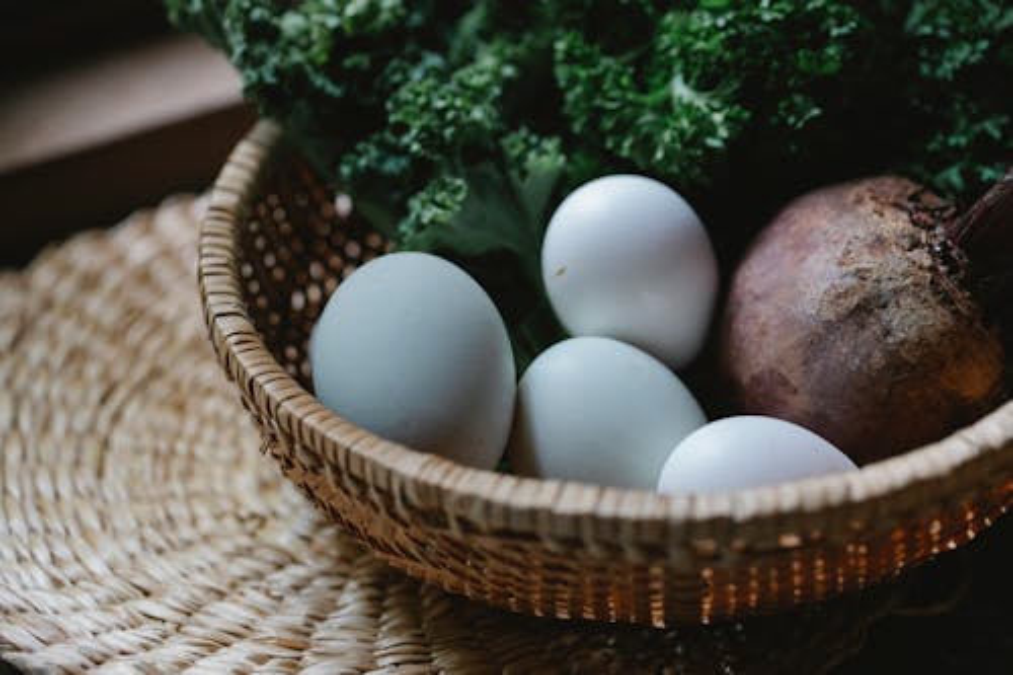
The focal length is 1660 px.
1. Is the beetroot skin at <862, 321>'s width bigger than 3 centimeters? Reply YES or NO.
YES
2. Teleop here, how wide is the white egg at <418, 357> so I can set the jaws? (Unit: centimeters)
4.2 centimeters
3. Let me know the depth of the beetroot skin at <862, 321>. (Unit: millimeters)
396 millimeters
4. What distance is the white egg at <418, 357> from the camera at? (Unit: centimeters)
37.4 centimeters
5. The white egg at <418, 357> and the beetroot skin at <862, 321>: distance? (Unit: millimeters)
107 millimeters
